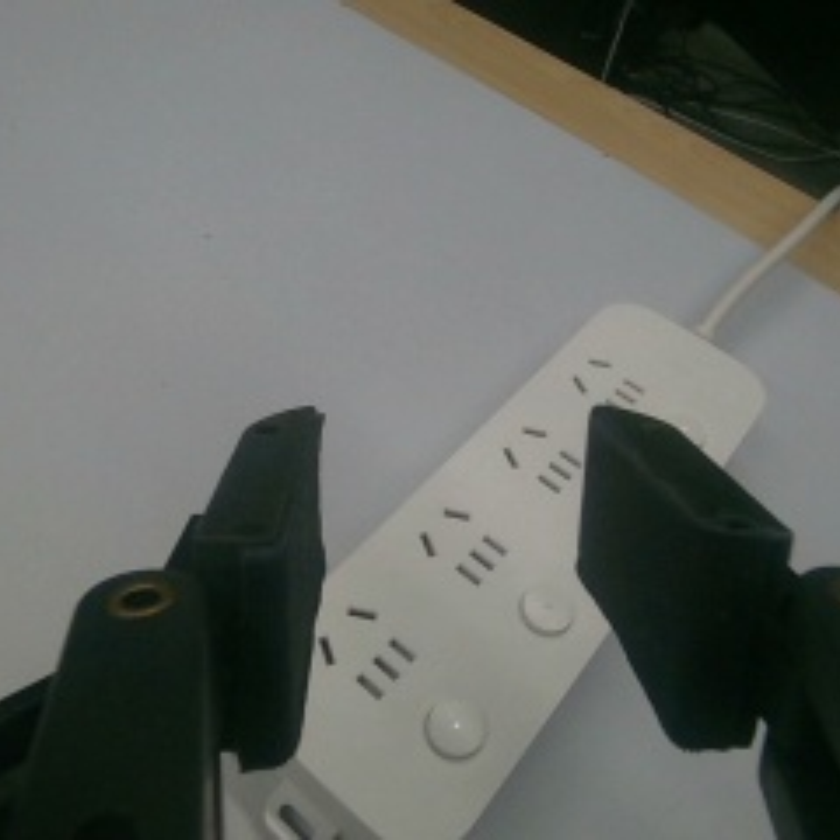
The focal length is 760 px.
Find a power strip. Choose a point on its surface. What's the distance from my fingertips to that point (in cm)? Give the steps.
Where the fingertips would meet: at (430, 464), depth ≈ 11.2 cm
Power strip: at (460, 621), depth ≈ 20.3 cm
Forward = object depth − fingertip depth = 20.3 − 11.2 = 9.1 cm
Right of the fingertips ≈ 1.5 cm
Down from the fingertips ≈ 4.7 cm
Straight-line distance = √(forward² + right² + down²) = √(9.1² + 1.5² + 4.7²) = 10.4 cm
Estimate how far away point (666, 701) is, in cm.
8.1
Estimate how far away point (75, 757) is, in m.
0.052
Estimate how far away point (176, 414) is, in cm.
27.4
